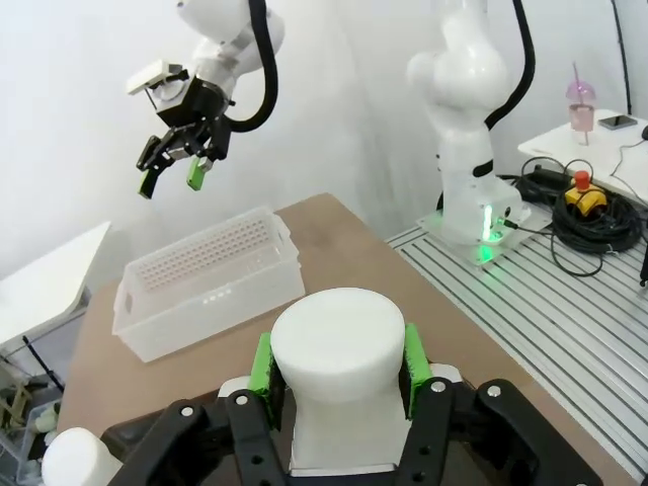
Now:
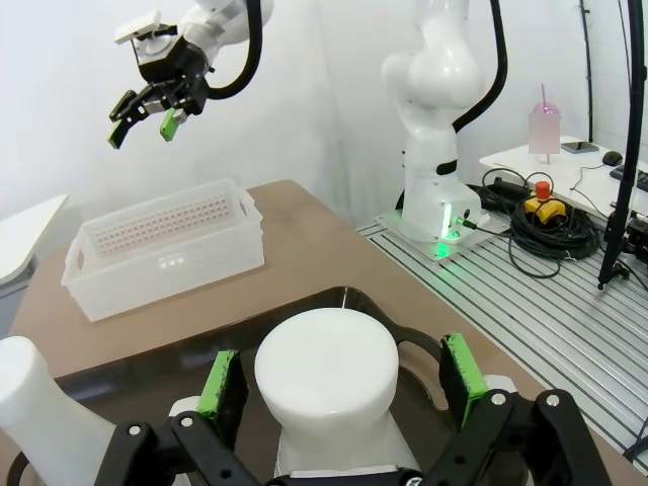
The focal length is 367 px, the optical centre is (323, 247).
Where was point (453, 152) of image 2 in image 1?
[488, 152]
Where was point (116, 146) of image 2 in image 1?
[148, 196]
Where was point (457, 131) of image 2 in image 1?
[490, 127]
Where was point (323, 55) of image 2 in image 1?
[349, 51]
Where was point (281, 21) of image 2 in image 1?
[301, 23]
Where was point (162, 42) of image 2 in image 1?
[175, 87]
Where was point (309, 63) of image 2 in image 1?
[335, 61]
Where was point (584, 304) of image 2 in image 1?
[626, 303]
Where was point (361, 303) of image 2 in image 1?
hidden
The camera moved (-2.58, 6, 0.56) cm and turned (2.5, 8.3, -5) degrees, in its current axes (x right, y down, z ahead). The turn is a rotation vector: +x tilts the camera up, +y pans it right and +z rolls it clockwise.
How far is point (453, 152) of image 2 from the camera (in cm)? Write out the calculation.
Match in image 1: (488, 152)
Lens distortion: too large to triangulate
Depth by eye ≈ 69.6 cm
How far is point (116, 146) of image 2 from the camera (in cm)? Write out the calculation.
Match in image 1: (148, 196)
Lens distortion: too large to triangulate
Depth by eye ≈ 42.7 cm
